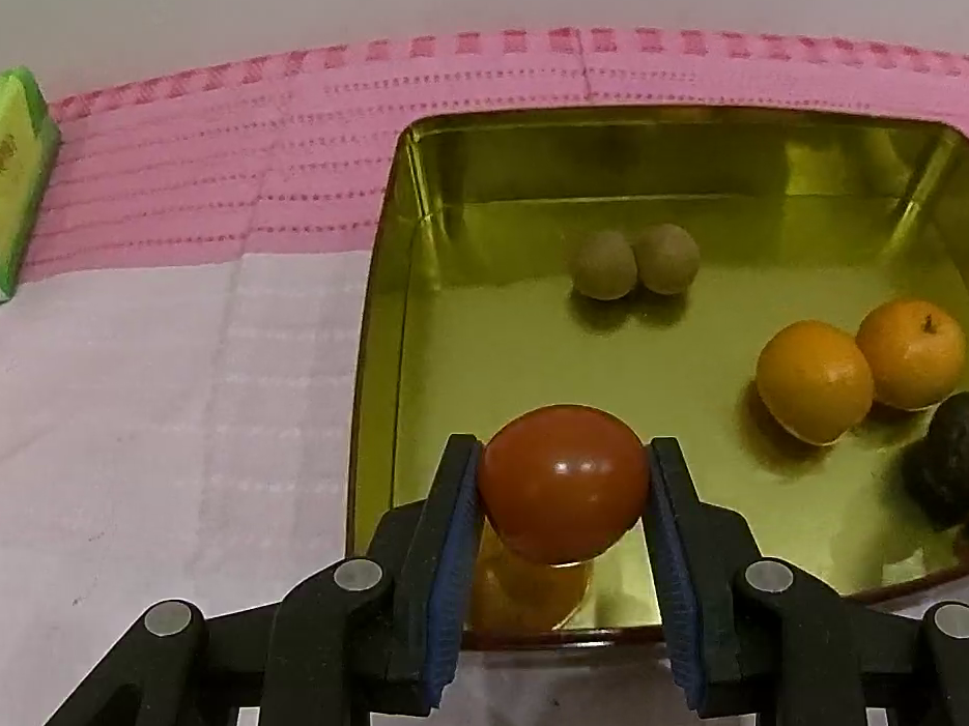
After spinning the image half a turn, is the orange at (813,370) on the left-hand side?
yes
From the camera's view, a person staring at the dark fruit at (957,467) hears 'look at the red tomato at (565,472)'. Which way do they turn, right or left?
left
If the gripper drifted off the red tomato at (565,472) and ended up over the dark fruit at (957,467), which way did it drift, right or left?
right
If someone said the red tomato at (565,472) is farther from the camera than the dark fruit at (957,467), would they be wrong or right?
wrong
